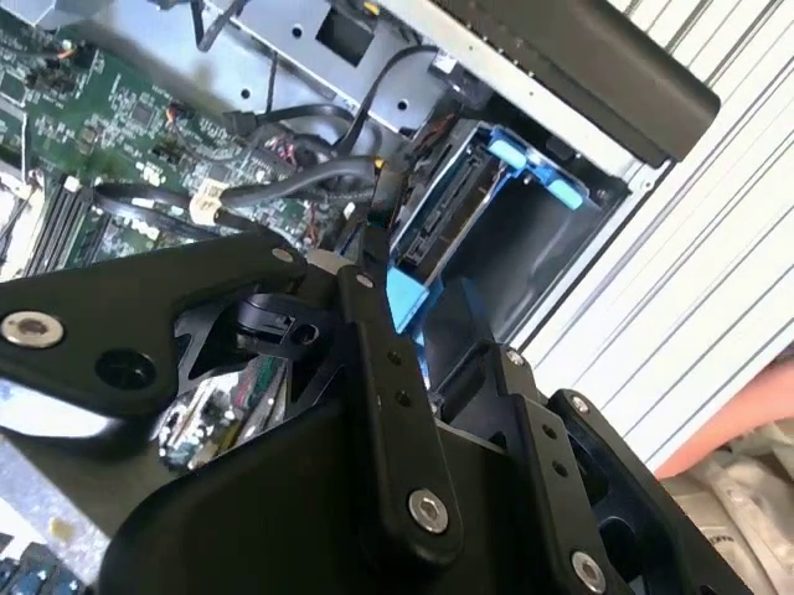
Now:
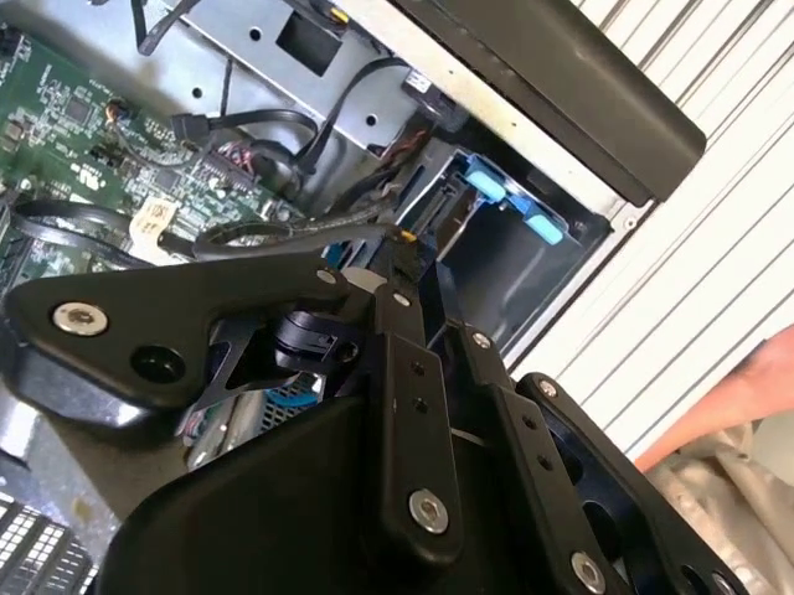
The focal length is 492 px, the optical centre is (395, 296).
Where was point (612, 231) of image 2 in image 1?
[630, 193]
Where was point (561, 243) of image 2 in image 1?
[582, 208]
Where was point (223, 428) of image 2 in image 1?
[271, 402]
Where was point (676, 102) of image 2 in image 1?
[706, 81]
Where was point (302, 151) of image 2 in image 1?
[339, 140]
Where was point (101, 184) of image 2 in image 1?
[161, 180]
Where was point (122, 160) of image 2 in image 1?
[180, 157]
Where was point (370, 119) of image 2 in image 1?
[401, 104]
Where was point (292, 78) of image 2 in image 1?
[330, 71]
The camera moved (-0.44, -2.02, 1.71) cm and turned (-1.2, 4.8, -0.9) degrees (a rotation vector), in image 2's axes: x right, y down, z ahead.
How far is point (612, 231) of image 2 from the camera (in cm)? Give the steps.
Same point in image 1: (630, 193)
Lens distortion: small
Without the rotation = (630, 193) rotated by (1.2, -4.8, 0.9) degrees = (584, 189)
Shift in y = 189 - 231 = -42 px
Pixels from centre = 189 - 296 = -107 px
Depth = (focal length × move down - pixels from centre × move ahead) / shift = (492 × (-2.02) - (-107) × 1.71) / (-42) = (-993.84 - (-182.97)) / (-42) = -810.87 / (-42) = 19.3 cm
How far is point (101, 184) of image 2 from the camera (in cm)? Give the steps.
Same point in image 1: (161, 180)
Lens distortion: small
Without the rotation = (161, 180) rotated by (1.2, -4.8, 0.9) degrees = (109, 159)
Shift in y = 159 - 184 = -25 px
Pixels from centre = 159 - 296 = -137 px
Depth = (focal length × move down - pixels from centre × move ahead) / shift = (492 × (-2.02) - (-137) × 1.71) / (-25) = (-993.84 - (-234.27)) / (-25) = -759.57 / (-25) = 30.4 cm
